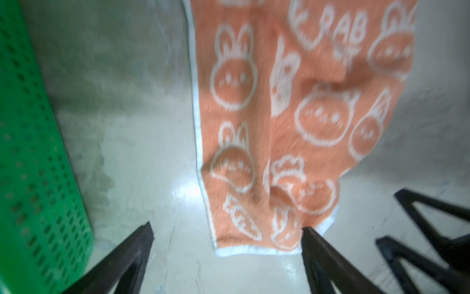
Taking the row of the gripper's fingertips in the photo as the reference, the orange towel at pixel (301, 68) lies above it.
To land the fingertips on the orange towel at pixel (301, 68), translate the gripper 3.0 inches to the right, 3.0 inches up and 4.4 inches forward.
